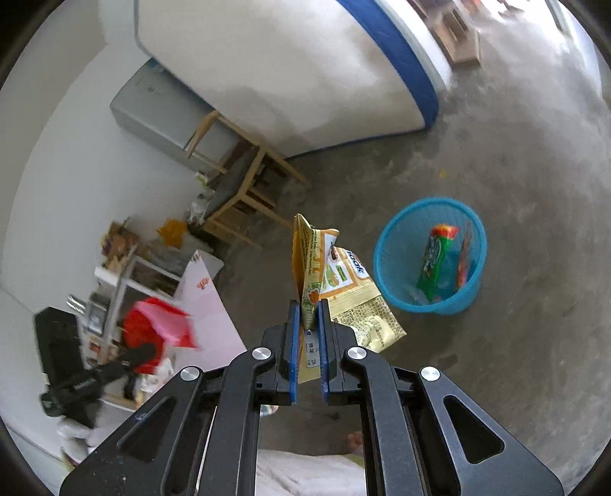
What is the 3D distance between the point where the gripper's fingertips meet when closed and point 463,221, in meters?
0.406

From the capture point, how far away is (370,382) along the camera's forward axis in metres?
0.062

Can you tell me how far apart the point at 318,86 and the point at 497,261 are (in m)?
1.025

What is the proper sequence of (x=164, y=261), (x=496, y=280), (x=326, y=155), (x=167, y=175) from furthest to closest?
(x=167, y=175) → (x=164, y=261) → (x=326, y=155) → (x=496, y=280)

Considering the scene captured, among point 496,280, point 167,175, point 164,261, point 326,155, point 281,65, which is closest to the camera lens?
point 496,280

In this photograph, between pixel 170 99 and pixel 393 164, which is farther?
pixel 170 99

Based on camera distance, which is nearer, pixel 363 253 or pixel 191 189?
pixel 363 253

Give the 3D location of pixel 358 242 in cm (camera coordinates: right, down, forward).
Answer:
(17.1, -3.4, 85.0)

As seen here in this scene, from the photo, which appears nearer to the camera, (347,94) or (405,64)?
(405,64)

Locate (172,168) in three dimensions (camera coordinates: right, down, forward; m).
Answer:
(-1.454, -0.870, 2.016)

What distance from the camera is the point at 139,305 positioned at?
17.6 cm

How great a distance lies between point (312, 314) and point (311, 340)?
0.49 inches

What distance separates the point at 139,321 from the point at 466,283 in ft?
1.544

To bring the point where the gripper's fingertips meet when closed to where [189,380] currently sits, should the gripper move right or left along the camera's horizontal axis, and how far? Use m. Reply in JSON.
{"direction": "left", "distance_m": 0.041}

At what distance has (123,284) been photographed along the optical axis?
3.292 feet

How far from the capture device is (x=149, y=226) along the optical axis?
2.015m

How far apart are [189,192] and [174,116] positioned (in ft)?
2.947

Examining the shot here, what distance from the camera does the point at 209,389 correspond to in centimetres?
6.3

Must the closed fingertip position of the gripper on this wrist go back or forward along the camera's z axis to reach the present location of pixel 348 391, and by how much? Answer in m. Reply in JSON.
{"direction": "back", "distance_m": 0.065}

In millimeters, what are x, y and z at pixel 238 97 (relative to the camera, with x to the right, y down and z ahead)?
(-483, -1021, 1255)

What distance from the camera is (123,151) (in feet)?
5.437

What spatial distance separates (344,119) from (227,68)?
0.786 meters

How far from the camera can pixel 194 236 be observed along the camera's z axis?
190.5 cm

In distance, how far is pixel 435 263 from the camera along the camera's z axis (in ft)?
1.300

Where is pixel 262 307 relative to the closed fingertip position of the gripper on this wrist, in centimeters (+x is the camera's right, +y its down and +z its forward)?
(-24.2, 23.8, 98.6)

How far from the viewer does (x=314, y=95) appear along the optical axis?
98.1 cm

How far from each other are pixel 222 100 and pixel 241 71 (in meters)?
0.444
